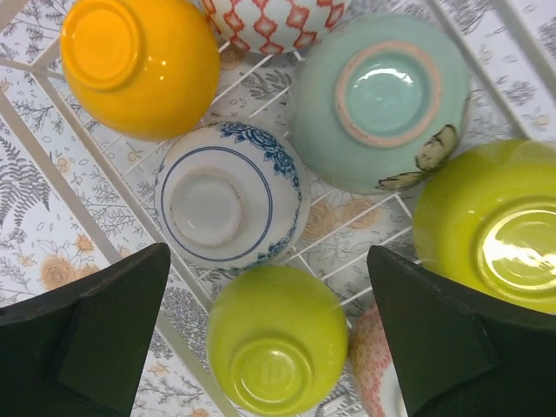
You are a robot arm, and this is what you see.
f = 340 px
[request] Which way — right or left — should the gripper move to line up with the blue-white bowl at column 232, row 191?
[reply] Left
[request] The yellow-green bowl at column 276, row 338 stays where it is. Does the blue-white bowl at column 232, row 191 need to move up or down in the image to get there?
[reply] Down
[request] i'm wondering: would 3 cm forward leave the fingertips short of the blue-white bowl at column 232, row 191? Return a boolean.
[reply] True
